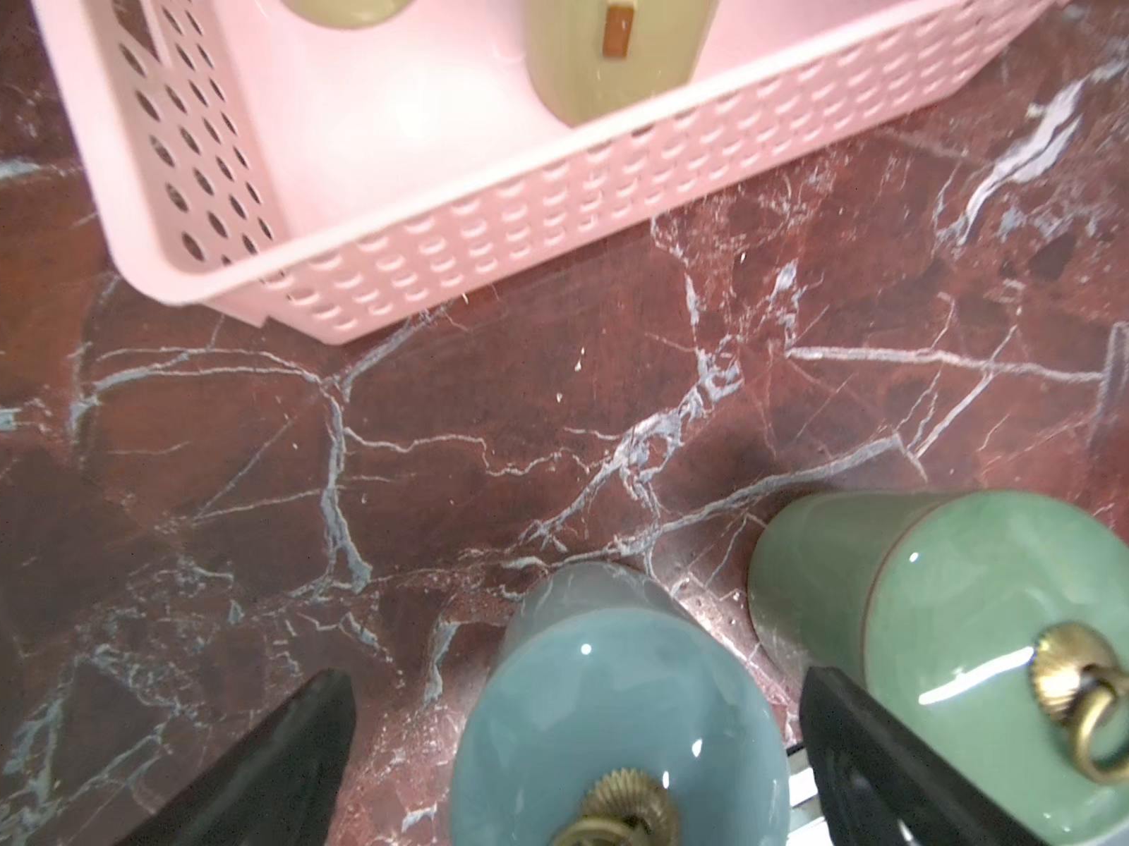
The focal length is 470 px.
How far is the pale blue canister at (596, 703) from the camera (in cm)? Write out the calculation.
Physical span ≈ 7.0 cm
Edges: (477, 703), (768, 703)
Span in pixels = 768 − 477 = 291 px
Distance = focal length × physical span / span in pixels = 470 × 7.0 / 291 = 11.3 cm
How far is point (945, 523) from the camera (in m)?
0.12
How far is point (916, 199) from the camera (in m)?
0.22
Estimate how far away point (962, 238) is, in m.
0.22
